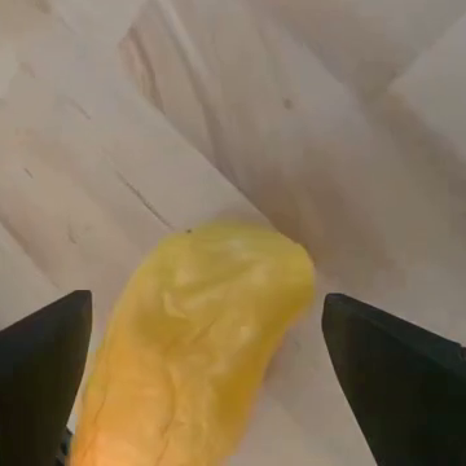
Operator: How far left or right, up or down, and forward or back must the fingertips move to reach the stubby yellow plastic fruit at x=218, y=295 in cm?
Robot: 0.1 cm right; 0.0 cm up; 0.5 cm forward
